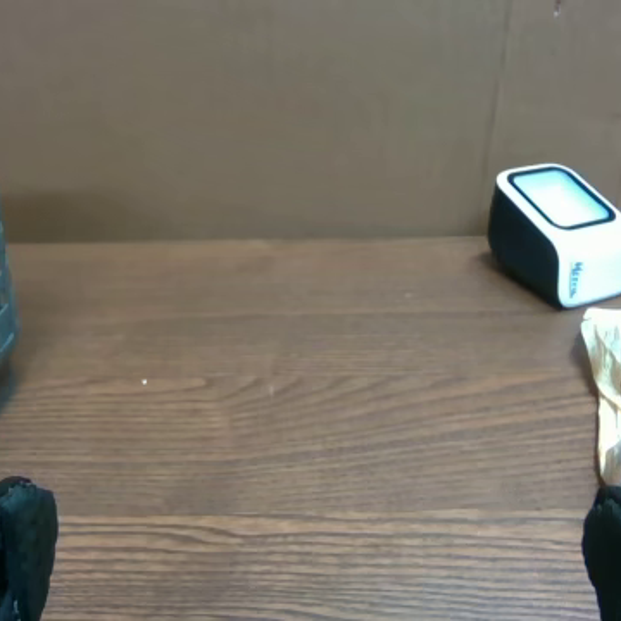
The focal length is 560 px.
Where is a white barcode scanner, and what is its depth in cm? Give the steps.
Pixel: (563, 238)
Edge pixels: (497, 182), (620, 292)
Size in the image = √((620 - 497)² + (292 - 182)²) = 165 px
Physical size ≈ 14.4 cm
Distance from the camera = focal length · physical size / size in the image = 560 · 14.4 / 165 = 48.9 cm
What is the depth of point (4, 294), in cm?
36.2
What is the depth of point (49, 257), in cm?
59.1
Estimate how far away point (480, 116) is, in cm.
56.3
